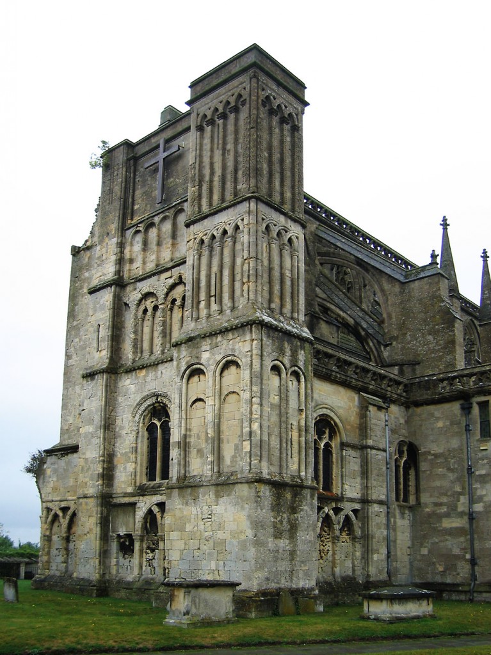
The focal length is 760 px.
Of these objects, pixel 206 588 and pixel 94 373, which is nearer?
pixel 206 588

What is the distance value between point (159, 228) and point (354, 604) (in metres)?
13.6

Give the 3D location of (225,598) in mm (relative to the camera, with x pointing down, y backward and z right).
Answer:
(5754, -16109, -421)

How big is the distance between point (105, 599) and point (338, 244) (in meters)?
16.4

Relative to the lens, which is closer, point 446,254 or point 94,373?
point 94,373

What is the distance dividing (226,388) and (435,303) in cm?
1260

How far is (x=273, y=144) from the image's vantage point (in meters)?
22.8

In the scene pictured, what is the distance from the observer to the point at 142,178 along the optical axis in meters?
27.5

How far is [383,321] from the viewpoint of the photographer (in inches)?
1225

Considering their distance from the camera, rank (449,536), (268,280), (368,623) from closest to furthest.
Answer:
(368,623) < (268,280) < (449,536)

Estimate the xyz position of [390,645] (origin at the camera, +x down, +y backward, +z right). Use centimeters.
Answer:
(579, -1380, 264)

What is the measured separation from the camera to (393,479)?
25812 millimetres

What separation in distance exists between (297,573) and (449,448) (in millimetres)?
9225

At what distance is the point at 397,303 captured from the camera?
1226 inches

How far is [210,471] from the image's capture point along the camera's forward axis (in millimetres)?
19938

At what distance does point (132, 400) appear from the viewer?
24719 mm

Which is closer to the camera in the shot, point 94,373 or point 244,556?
point 244,556

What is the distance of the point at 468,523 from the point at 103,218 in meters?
16.7

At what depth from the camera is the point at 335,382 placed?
24281 mm

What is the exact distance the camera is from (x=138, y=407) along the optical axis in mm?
24391

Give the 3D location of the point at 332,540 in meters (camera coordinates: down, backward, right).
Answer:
(6.43, -22.92, 2.63)

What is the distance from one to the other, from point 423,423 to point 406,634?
12.8m

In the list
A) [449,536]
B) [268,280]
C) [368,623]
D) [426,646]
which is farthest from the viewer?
[449,536]
